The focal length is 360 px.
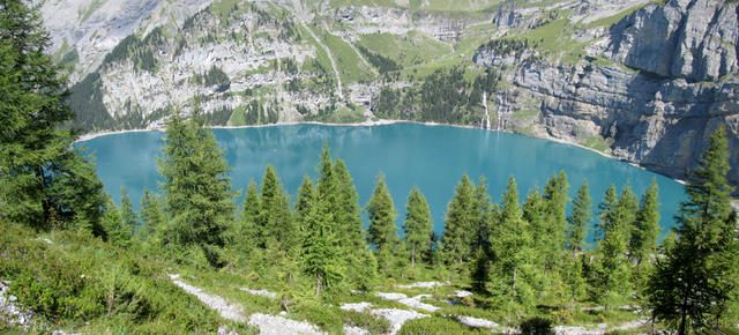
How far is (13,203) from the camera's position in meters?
15.3

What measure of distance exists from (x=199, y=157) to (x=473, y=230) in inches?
1428

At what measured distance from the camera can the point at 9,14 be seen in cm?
1519

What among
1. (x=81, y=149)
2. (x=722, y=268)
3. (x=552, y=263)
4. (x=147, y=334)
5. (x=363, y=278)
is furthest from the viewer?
(x=552, y=263)

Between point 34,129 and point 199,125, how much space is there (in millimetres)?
7002

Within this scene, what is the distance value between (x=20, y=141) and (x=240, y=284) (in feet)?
39.0

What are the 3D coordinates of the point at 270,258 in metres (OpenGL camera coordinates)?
(-8.73, -8.02, -31.41)

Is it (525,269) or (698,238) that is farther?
(525,269)

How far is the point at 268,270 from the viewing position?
31281 millimetres

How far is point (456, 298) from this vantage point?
3084 centimetres

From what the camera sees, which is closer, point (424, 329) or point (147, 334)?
point (147, 334)

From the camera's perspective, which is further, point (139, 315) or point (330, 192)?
point (330, 192)

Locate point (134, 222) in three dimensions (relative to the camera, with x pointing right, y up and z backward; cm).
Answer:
(-3338, -779, -5044)

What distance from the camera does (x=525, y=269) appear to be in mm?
23328

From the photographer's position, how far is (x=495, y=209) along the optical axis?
46.4 metres

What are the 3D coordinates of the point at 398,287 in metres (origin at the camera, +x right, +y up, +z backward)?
(2.98, -12.10, -35.94)

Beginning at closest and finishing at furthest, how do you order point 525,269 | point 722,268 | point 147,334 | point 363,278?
1. point 147,334
2. point 722,268
3. point 525,269
4. point 363,278

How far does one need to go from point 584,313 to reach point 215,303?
81.6 feet

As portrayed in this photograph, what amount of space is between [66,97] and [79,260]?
1121cm

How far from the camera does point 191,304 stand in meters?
12.4

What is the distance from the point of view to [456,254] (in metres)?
44.9

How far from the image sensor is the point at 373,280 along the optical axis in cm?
2981

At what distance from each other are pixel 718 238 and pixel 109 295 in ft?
73.6
